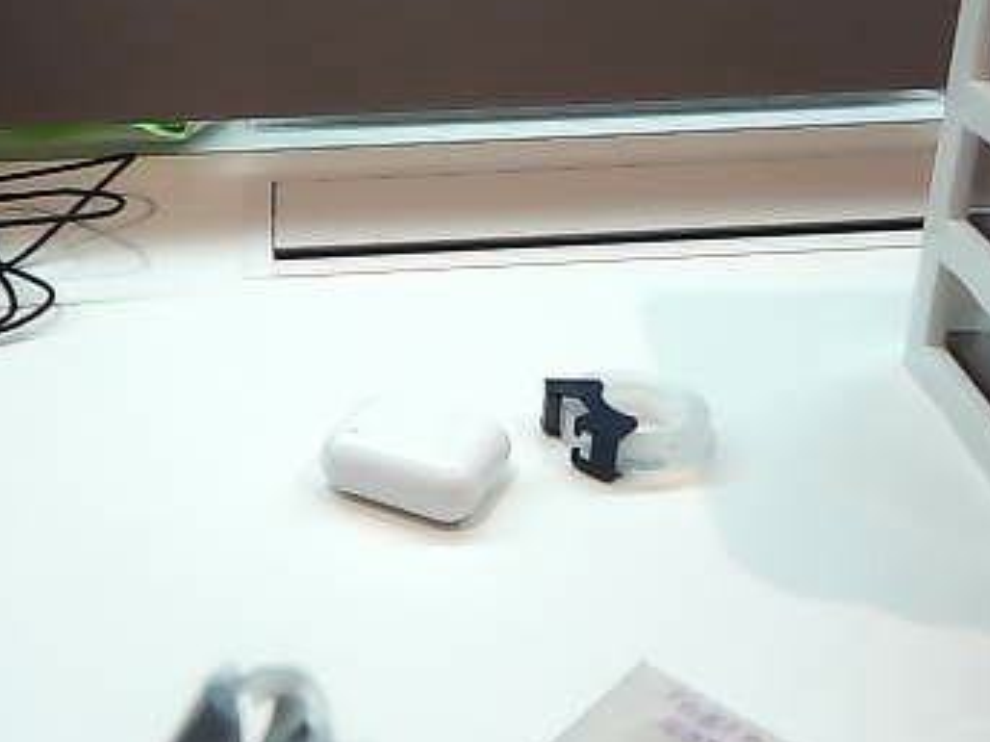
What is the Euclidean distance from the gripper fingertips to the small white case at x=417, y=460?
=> 0.317m
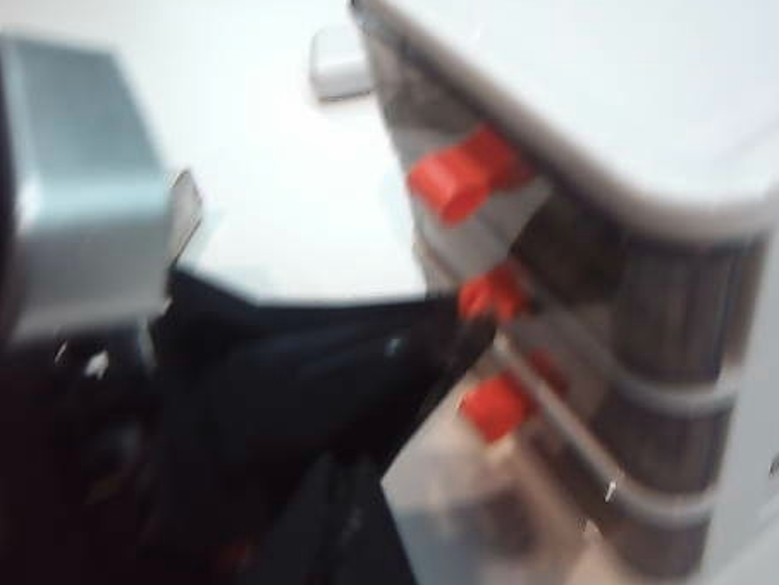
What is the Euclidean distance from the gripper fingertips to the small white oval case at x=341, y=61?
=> 0.356m
